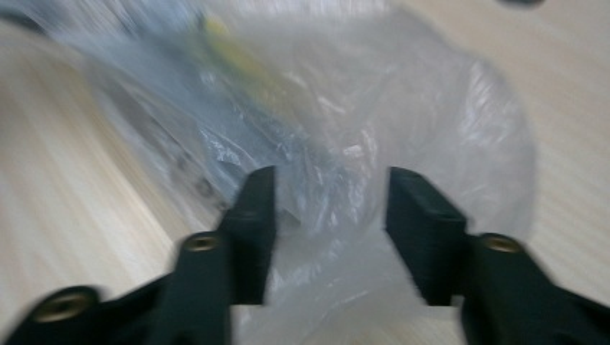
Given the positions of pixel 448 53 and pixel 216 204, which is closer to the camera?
pixel 216 204

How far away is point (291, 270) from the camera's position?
19.9 cm

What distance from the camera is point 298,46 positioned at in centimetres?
27.3

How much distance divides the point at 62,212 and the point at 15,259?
0.133 ft

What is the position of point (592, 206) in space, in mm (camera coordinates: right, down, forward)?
(188, 22, 204)

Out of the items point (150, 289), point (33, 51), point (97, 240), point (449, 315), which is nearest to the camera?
point (150, 289)

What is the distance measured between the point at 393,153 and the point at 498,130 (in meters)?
0.082

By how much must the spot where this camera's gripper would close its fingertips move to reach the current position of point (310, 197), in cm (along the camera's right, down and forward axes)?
(-0.5, 1.1, 10.4)

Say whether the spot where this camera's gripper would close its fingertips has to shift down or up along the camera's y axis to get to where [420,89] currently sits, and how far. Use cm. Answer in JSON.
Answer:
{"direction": "up", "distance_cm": 7.3}

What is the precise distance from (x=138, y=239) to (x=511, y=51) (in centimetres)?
32.8

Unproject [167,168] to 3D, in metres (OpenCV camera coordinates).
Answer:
(-0.104, -0.002, 0.236)

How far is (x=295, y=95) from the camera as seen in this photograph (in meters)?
0.251

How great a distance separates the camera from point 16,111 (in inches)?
10.76

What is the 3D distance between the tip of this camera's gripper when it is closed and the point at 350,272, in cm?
10.4

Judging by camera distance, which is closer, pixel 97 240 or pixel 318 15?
pixel 97 240

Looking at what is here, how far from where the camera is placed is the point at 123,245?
0.702ft

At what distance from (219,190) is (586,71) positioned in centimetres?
30.1

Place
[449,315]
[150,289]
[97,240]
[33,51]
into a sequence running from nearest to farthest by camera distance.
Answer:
1. [150,289]
2. [449,315]
3. [97,240]
4. [33,51]

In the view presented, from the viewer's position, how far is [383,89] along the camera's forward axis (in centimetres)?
25.1

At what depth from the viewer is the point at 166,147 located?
24.1 cm

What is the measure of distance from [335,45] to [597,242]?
23.3 cm

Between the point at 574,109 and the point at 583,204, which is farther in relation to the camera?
the point at 574,109

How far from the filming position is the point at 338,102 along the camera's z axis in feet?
0.813

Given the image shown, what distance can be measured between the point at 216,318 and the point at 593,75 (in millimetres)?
327

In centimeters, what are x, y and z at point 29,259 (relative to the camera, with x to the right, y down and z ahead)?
(-19.0, 6.0, 21.5)

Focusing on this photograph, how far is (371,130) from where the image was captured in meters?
0.236

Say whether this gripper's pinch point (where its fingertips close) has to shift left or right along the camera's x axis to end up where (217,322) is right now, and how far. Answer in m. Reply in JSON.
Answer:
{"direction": "left", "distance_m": 0.022}
